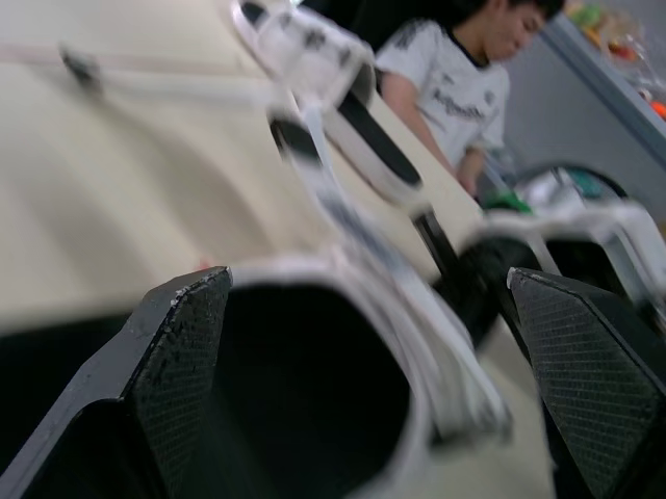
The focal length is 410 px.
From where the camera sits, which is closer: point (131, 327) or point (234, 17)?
point (131, 327)

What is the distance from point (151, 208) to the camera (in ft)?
0.573

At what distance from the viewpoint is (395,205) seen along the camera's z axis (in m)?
0.404

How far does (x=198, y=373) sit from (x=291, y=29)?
0.382m

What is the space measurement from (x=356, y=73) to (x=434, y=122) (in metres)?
0.755

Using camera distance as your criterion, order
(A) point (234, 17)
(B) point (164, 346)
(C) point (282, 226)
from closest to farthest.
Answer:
(B) point (164, 346) → (C) point (282, 226) → (A) point (234, 17)

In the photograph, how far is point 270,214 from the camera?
0.225m

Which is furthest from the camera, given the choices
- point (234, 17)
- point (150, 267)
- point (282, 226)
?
point (234, 17)

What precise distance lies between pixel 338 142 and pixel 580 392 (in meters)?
0.341

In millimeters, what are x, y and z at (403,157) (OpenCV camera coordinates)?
(74, -99, 432)

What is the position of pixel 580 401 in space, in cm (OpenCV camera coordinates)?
(4.5, 2.8, 7.4)

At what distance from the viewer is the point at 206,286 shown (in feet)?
0.276

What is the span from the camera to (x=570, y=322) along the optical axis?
7.7cm

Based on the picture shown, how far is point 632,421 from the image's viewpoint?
61 mm

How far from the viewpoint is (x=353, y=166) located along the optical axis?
390 mm

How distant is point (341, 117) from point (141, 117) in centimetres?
21.4

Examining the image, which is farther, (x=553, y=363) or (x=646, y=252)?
(x=646, y=252)

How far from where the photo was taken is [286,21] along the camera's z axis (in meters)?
0.383

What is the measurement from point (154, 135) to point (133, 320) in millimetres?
164

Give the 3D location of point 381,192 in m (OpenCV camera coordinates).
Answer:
(0.046, -0.055, 0.390)

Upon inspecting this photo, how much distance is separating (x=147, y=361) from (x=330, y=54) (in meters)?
0.370

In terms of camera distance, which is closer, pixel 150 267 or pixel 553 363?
pixel 553 363

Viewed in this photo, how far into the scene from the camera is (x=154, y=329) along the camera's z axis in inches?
2.59
